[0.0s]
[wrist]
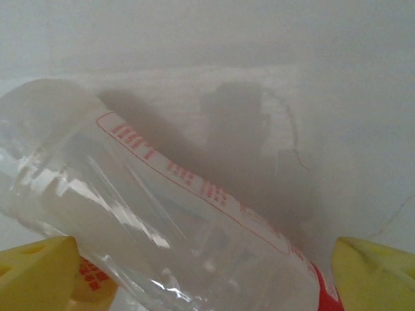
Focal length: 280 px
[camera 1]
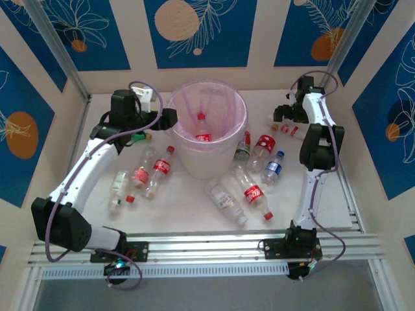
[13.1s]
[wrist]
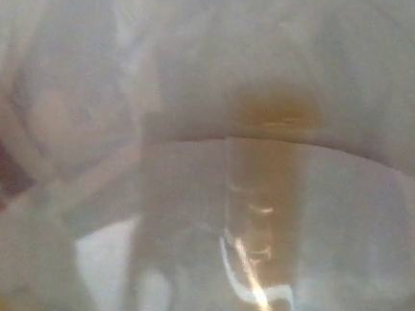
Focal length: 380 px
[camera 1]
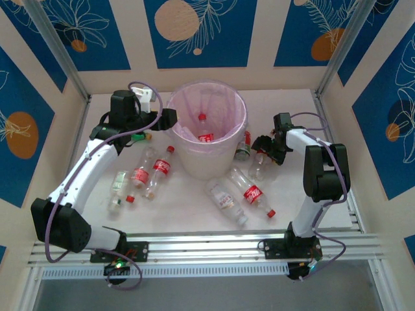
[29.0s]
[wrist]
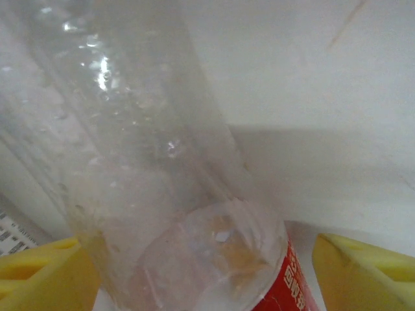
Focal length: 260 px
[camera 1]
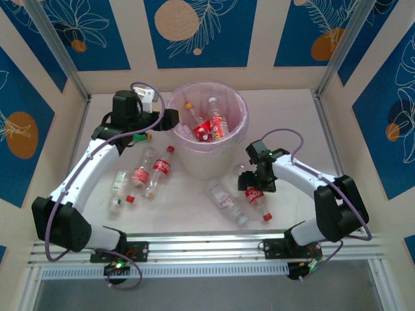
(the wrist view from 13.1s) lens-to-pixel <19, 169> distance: 11.6 centimeters.
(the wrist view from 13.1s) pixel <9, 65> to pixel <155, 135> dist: 5.1 centimeters.
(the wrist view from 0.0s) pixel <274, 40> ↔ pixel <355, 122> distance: 5.2 centimeters.
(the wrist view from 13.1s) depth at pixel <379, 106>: 7.9 centimeters.
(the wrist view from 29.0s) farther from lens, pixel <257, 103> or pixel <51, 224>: Pixel <51, 224>.
